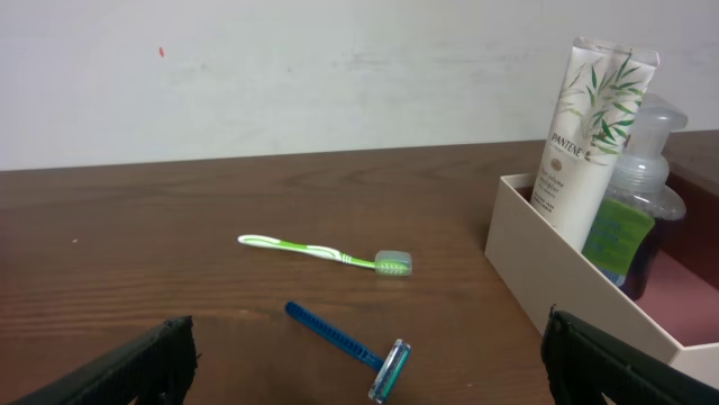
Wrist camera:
Input: In the end effector frame, what up/down move lines me up with the white Pantene tube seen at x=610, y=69?
Output: 4.7cm up
Input: How far in front of the tool tip does the green toothbrush sit along the tool axis, ignoring sideways offset?
Output: 22.3cm
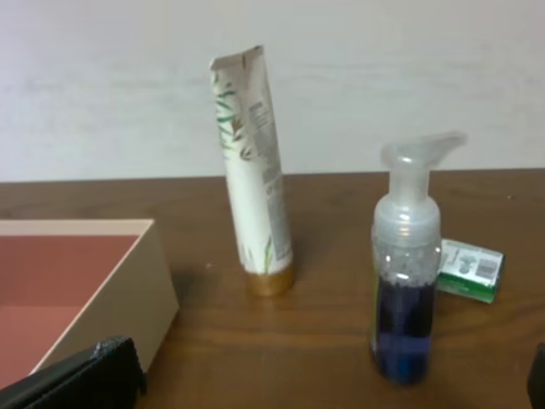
Input: In the end effector frame, what up/down move lines me up with the white Pantene tube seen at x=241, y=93?
Output: 3.5cm up
Input: How far in front of the tool tip does the white Pantene tube sit along the tool axis, ignoring sideways offset?
Output: 23.1cm
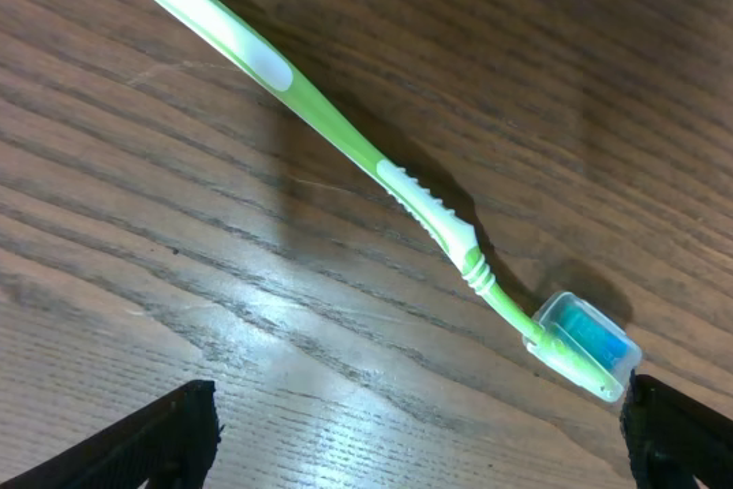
Input: In the end effector frame, what up/down move lines me up with the green toothbrush?
Output: 7.5cm up
Input: How far in front of the tool tip does the green toothbrush sit along the tool axis, ignoring sideways offset?
Output: 5.9cm
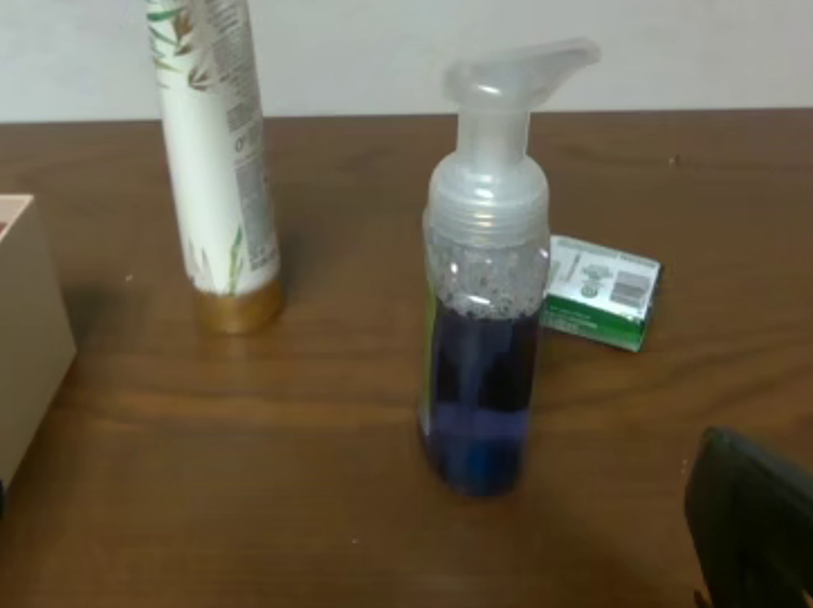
Input: In the end effector frame, what up/down move lines me up with the white Pantene tube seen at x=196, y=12?
Output: 2.3cm up
Input: How far in front of the tool tip does the white Pantene tube sit along the tool axis, ignoring sideways offset?
Output: 23.0cm
